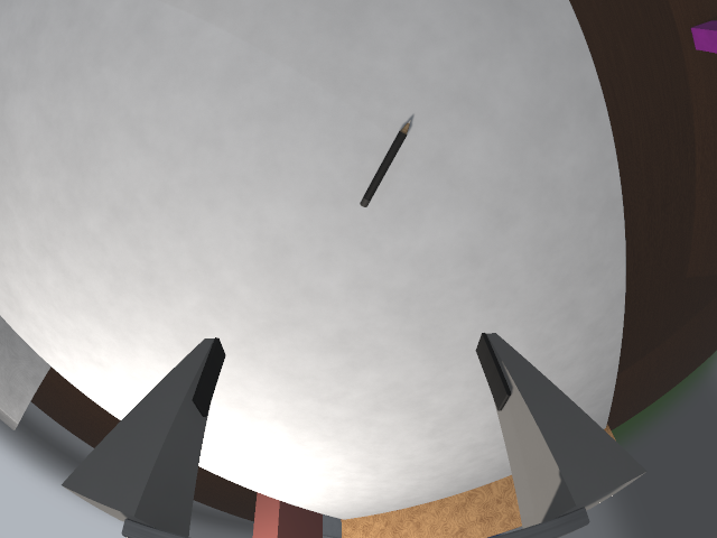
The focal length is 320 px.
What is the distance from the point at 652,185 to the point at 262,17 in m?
1.792

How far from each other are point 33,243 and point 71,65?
27.6cm

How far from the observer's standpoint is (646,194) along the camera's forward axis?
111.2 cm

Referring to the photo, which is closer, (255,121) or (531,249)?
(255,121)

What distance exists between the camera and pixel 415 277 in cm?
36.4

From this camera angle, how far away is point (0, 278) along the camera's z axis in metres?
0.327

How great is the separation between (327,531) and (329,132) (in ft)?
6.782

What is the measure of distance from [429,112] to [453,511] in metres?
1.187

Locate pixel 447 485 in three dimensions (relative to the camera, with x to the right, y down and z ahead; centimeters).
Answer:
(28.2, 68.5, 82.7)

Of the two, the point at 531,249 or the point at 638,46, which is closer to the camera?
the point at 531,249

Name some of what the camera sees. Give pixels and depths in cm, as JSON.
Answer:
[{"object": "pen", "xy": [384, 165], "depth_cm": 28.2}]

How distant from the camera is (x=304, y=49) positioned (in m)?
0.226

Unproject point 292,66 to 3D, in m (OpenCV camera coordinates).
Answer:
(-0.056, -0.174, 0.234)

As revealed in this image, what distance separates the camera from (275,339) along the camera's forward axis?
409 mm

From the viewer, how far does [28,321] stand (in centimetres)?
38.5

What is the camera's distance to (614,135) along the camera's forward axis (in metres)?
0.964

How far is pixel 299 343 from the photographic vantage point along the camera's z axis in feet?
1.363
